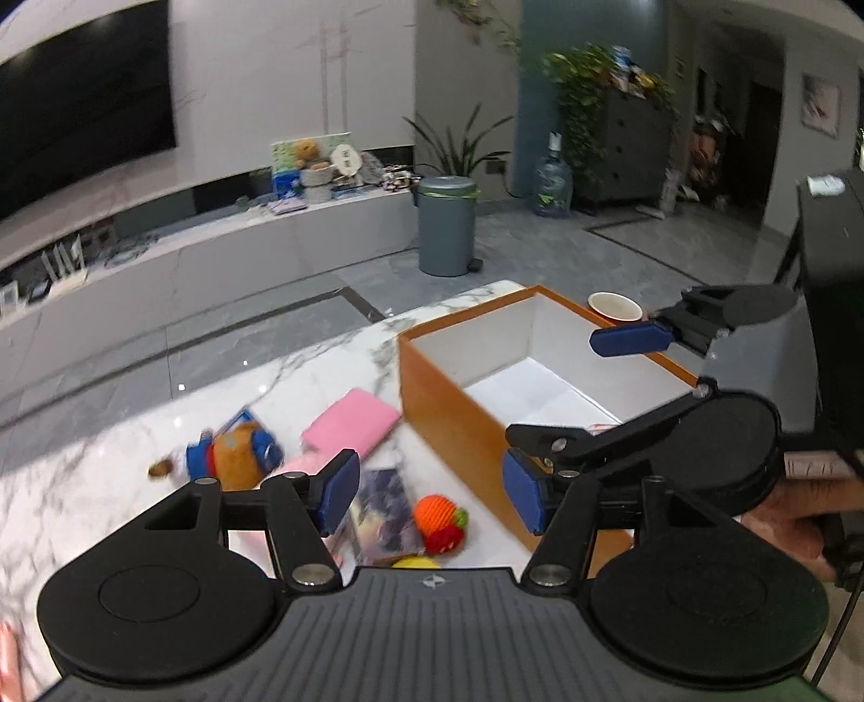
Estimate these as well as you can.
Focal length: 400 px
Prompt: Out of the picture book and the red mug, which is closer in?
Response: Looks like the picture book.

Prompt: Out of the pink pouch and the orange knitted toy, which is closer in?
Response: Looks like the orange knitted toy.

Prompt: The orange knitted toy: how wide in millimeters?
Response: Just about 45 mm.

